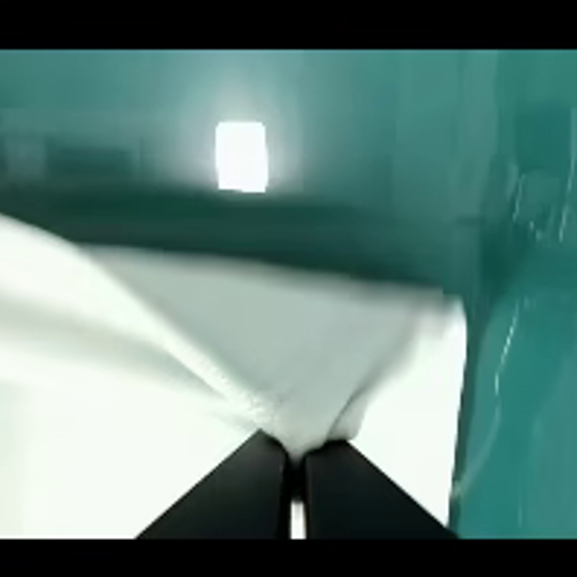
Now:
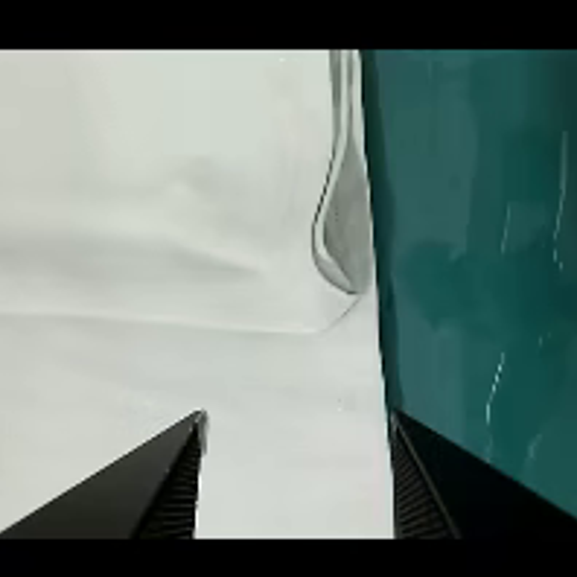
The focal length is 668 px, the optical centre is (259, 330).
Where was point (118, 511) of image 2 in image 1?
on the gripper
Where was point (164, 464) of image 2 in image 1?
on the gripper
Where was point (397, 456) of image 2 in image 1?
on the gripper
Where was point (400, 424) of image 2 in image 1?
on the gripper
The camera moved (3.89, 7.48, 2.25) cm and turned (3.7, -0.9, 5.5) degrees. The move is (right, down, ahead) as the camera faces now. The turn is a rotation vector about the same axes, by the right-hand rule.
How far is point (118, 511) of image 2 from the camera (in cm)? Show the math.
Match in image 1: it moves with the camera, so can't triangulate
Estimated depth ≈ 11.3 cm
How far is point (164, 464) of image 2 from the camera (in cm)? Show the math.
Match in image 1: it moves with the camera, so can't triangulate
Estimated depth ≈ 13.4 cm
